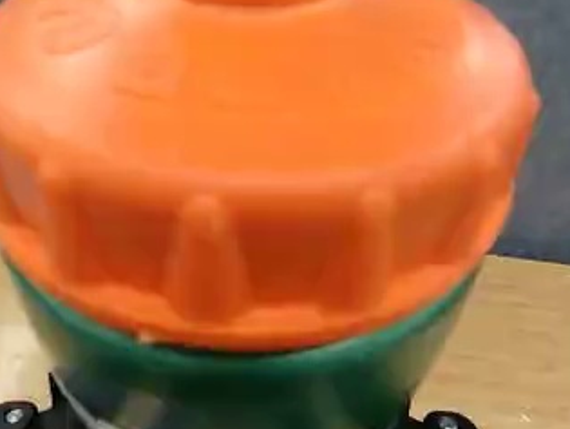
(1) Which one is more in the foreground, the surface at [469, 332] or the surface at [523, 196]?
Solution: The surface at [469, 332]
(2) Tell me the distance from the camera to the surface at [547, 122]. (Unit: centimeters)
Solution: ~45.6 centimeters
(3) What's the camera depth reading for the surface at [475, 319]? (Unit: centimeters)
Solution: ~44.3 centimeters
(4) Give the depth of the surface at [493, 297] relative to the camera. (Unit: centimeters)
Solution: ~47.0 centimeters
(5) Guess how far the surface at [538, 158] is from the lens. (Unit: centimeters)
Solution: ~48.0 centimeters
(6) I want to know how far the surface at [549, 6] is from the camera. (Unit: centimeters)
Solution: ~39.6 centimeters
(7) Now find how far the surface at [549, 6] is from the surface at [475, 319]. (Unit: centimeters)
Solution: ~28.5 centimeters
